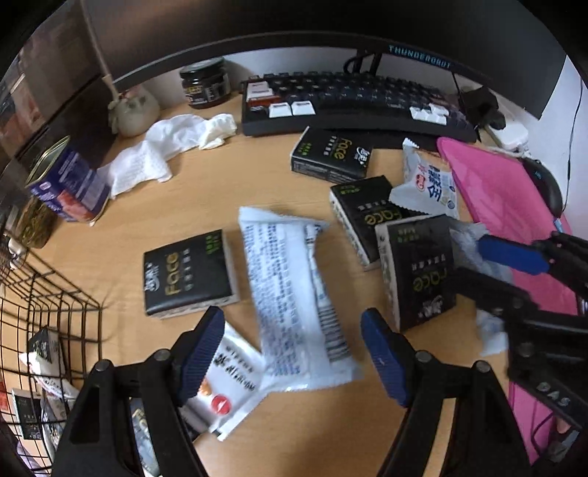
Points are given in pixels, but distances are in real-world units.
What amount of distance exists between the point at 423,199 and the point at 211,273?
0.14m

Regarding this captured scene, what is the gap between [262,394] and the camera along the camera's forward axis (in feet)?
0.37

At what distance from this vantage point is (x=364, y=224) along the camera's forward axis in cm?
13.8

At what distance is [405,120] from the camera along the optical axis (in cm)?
19.9

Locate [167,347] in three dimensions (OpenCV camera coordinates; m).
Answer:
(-0.083, 0.066, 0.126)

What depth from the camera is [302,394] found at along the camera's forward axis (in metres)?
0.11

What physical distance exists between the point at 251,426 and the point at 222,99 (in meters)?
0.35

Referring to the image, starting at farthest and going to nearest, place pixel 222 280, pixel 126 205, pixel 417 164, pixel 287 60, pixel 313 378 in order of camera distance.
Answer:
pixel 287 60 > pixel 126 205 > pixel 417 164 > pixel 222 280 > pixel 313 378

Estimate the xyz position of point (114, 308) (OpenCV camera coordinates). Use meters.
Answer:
(-0.142, 0.047, 0.137)

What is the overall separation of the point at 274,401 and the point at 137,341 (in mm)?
105

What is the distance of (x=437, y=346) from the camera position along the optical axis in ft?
0.39

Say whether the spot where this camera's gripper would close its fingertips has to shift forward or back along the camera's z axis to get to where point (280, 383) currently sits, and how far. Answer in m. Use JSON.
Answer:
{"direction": "back", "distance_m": 0.026}

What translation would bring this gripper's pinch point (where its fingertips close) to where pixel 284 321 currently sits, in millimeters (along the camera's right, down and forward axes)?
(-3, 1, -22)

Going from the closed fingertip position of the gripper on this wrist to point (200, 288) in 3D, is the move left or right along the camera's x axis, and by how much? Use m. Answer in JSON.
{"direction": "left", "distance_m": 0.052}

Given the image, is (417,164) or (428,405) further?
(417,164)

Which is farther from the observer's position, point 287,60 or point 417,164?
point 287,60

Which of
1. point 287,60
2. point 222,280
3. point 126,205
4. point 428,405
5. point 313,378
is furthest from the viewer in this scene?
point 287,60

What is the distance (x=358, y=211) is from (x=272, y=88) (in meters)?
0.18

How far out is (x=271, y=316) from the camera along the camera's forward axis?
0.11m

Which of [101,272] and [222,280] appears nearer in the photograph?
[222,280]

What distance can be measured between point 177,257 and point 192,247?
0.038ft

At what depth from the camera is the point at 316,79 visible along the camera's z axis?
21.8 cm

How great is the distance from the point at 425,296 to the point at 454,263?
0.106ft

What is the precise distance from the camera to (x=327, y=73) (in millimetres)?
222

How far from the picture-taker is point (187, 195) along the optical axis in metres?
0.18

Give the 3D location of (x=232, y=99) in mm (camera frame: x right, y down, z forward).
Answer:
(-81, -211, 259)

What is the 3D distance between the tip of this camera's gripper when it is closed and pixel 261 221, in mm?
55
